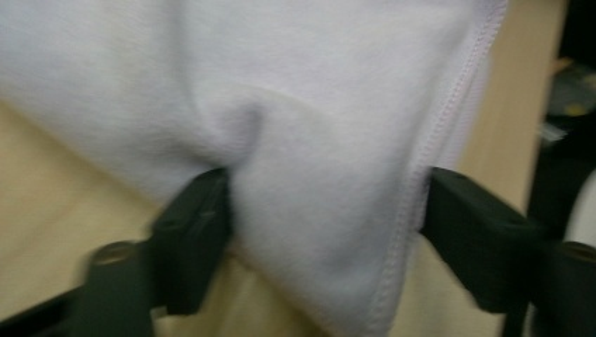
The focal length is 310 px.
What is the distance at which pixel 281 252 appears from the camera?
8.5cm

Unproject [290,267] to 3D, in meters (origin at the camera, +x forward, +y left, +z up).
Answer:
(0.085, 0.002, -0.028)

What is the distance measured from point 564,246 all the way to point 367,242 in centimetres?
4.3

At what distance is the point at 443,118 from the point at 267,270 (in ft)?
0.260

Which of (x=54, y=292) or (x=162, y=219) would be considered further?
(x=54, y=292)

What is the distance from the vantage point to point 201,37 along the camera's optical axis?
0.362ft

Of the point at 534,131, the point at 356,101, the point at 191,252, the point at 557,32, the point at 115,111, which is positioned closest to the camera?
the point at 191,252

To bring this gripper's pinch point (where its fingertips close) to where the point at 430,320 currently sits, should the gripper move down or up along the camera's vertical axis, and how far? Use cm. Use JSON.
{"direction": "down", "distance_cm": 4.8}

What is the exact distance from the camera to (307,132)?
93 mm

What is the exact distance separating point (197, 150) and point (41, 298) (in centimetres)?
6.6

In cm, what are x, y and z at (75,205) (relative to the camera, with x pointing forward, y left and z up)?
(10.4, 7.6, -1.3)

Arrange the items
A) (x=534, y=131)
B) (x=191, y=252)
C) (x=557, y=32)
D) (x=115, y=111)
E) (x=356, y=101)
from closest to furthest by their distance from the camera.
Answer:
(x=191, y=252), (x=115, y=111), (x=356, y=101), (x=534, y=131), (x=557, y=32)

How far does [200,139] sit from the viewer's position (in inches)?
3.47

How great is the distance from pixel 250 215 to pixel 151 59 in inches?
2.27

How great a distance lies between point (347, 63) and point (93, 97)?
0.090 metres

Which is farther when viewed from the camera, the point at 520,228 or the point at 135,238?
the point at 135,238

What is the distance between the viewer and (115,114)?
8.8 cm

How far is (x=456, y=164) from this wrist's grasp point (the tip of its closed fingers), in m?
0.061

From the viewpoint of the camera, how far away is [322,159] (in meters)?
0.091

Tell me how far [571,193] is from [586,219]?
2.2 centimetres

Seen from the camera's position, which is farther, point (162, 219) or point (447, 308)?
point (447, 308)

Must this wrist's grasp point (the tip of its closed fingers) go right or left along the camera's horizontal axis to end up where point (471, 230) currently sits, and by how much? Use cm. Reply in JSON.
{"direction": "right", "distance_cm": 3.1}

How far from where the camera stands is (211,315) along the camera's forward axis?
98 mm

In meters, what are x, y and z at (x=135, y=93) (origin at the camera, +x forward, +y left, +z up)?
(0.090, 0.048, 0.022)

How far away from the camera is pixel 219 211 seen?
7.9 cm

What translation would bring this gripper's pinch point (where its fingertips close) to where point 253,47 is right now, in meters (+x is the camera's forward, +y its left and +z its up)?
(0.005, 0.027, 0.053)

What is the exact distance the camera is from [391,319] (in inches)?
3.29
